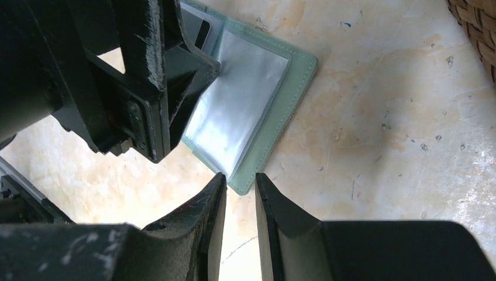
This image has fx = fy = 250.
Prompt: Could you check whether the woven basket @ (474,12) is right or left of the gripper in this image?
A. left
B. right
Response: B.

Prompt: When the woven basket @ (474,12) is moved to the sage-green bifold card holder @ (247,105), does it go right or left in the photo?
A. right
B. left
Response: B.

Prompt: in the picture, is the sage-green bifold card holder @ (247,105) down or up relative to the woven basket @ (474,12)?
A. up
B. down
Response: B.

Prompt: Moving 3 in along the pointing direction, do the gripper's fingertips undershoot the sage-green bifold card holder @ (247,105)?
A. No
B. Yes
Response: A.

